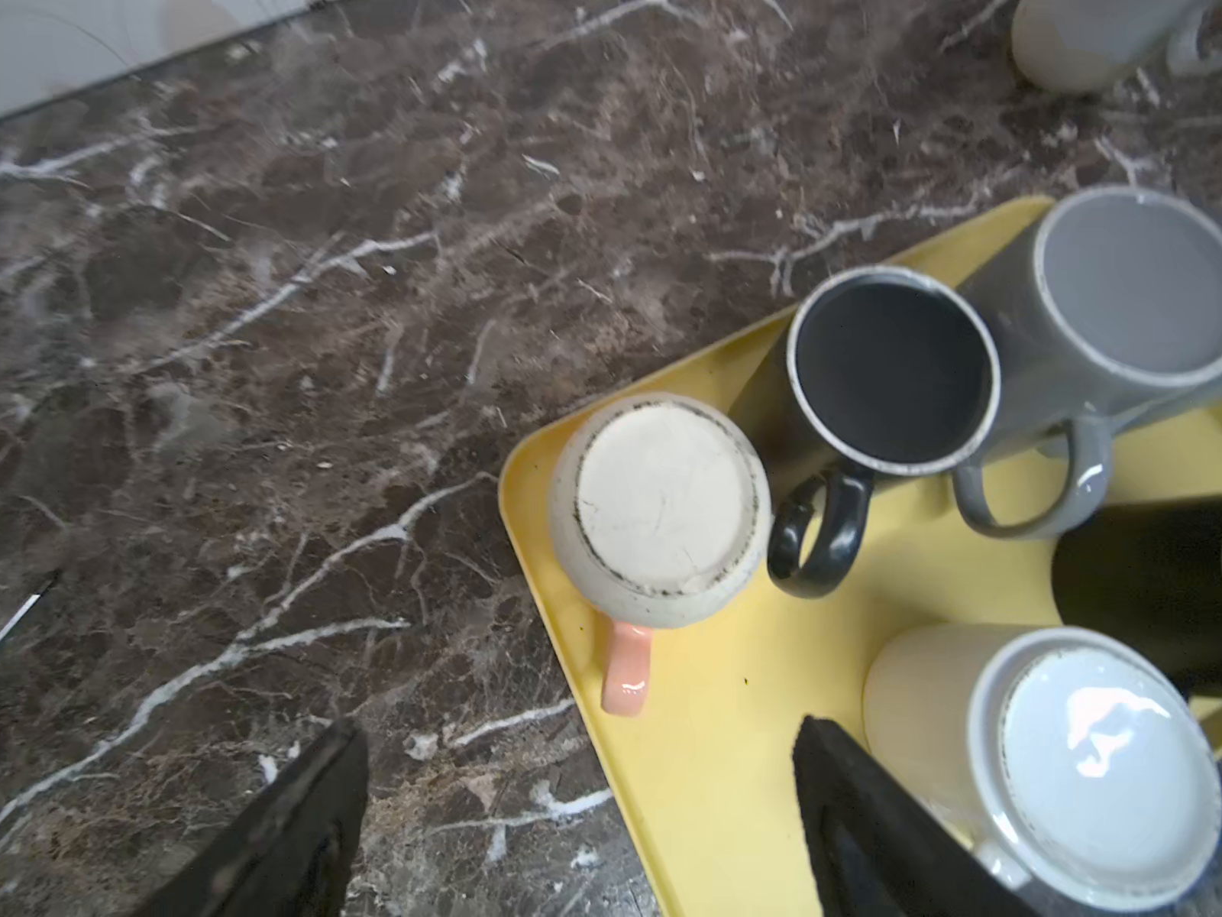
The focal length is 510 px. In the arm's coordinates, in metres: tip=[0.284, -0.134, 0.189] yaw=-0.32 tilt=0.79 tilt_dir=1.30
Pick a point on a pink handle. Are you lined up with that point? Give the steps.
Pink handle: pixel (628, 670)
Going straight down, the gripper lands at: (594, 686)
Gap right in the picture ≈ 0.014 m
Gap up in the picture ≈ 0.009 m
Picture right, in the arm's axes = (cos(yaw), sin(yaw)) = (cos(-0.32), sin(-0.32)) = (0.949, -0.315)
Picture up, in the arm's axes = (-sin(yaw), cos(yaw)) = (0.315, 0.949)
Move = gap right * picture right + gap up * picture up = 0.014 * (0.949, -0.315) + 0.009 * (0.315, 0.949) = (0.016, 0.004) m
New position = tip + move = (0.284, -0.134) + (0.016, 0.004) = (0.300, -0.130) m
Length of the move = sqrt(0.016^2 + 0.004^2) = 0.016 m
Lined up (within 0.02 m)? 0.016 < 0.02, so yes
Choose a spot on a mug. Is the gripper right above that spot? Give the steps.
Mug: pixel (659, 488)
Going straight down, the gripper lands at: (594, 686)
Gap right in the picture ≈ 0.026 m
Gap up in the picture ≈ 0.068 m
Picture right, in the arm's axes = (cos(yaw), sin(yaw)) = (cos(-0.32), sin(-0.32)) = (0.949, -0.315)
Picture up, in the arm's axes = (-sin(yaw), cos(yaw)) = (0.315, 0.949)
Move = gap right * picture right + gap up * picture up = 0.026 * (0.949, -0.315) + 0.068 * (0.315, 0.949) = (0.046, 0.056) m
New position = tip + move = (0.284, -0.134) + (0.046, 0.056) = (0.330, -0.078) m
Length of the move = sqrt(0.046^2 + 0.056^2) = 0.072 m
Lined up (within 0.02 m)? 0.072 >= 0.02, so no
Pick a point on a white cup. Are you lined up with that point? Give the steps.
White cup: pixel (1041, 737)
Going straight down, the gripper lands at: (594, 686)
Gap right in the picture ≈ 0.153 m
Gap up in the picture ≈ -0.011 m
Picture right, in the arm's axes = (cos(yaw), sin(yaw)) = (cos(-0.32), sin(-0.32)) = (0.949, -0.315)
Picture up, in the arm's axes = (-sin(yaw), cos(yaw)) = (0.315, 0.949)
Move = gap right * picture right + gap up * picture up = 0.153 * (0.949, -0.315) + (-0.011) * (0.315, 0.949) = (0.142, -0.059) m
New position = tip + move = (0.284, -0.134) + (0.142, -0.059) = (0.426, -0.193) m
Length of the move = sqrt(0.142^2 + (-0.059)^2) = 0.154 m
Lined up (within 0.02 m)? 0.154 >= 0.02, so no
